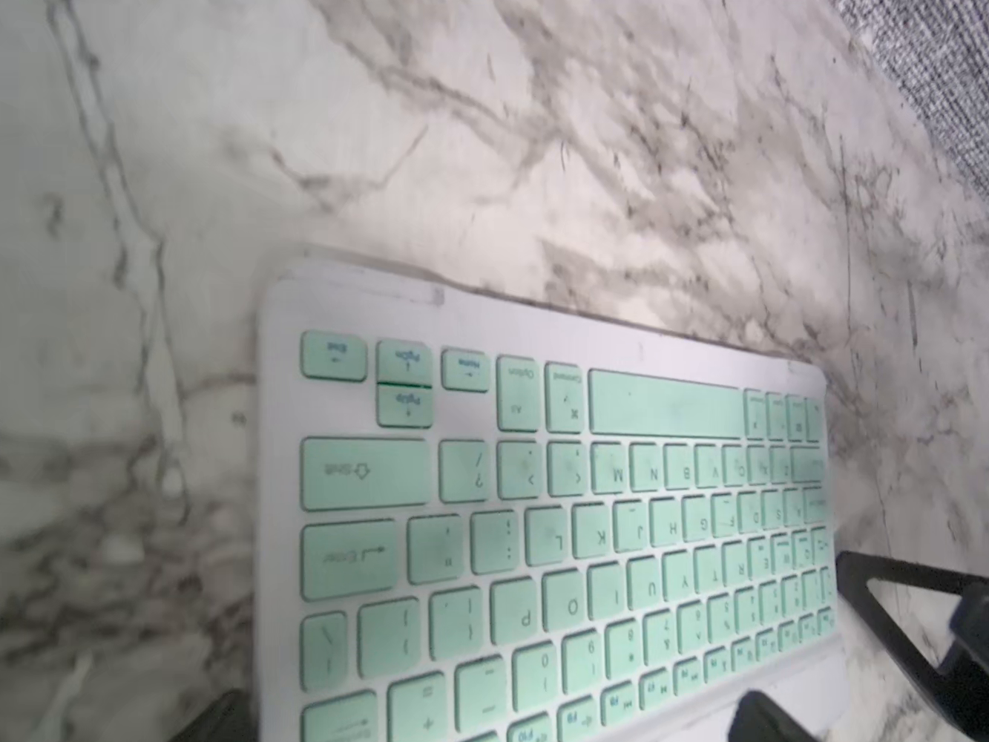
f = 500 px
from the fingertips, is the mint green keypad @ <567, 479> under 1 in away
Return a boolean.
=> false
